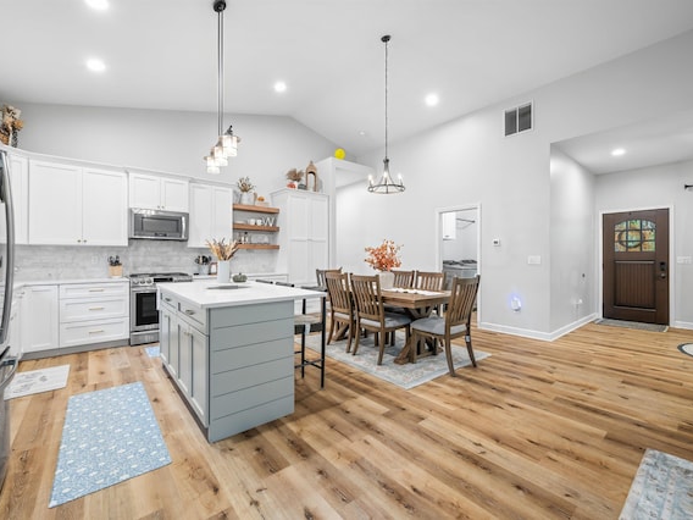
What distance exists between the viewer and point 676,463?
1.84 m

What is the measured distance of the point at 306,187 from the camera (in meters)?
6.38

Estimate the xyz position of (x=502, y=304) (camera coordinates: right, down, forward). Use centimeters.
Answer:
(244, 70, 504)

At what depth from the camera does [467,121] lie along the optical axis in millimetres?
5420

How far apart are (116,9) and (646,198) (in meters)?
7.82

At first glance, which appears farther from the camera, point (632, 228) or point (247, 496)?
point (632, 228)

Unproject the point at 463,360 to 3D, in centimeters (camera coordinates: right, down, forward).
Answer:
(133, 115, 368)

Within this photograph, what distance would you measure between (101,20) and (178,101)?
1921 millimetres

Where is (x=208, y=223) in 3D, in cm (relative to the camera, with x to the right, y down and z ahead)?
(-216, -56, 518)

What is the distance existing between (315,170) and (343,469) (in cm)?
558

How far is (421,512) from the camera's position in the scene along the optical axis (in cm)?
153

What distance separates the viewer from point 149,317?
175 inches

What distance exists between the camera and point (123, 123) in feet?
15.9

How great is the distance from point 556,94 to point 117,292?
640cm

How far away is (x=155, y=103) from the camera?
4.85 meters

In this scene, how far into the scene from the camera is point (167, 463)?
1.92 metres

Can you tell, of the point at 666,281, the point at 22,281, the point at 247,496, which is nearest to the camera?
the point at 247,496

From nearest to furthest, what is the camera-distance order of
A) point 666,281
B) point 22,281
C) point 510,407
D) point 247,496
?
point 247,496
point 510,407
point 22,281
point 666,281

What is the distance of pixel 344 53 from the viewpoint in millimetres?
4363

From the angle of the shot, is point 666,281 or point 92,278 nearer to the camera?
point 92,278

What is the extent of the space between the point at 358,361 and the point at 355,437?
4.87 ft

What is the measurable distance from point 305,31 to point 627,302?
6930mm

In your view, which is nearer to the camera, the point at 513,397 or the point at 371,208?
the point at 513,397
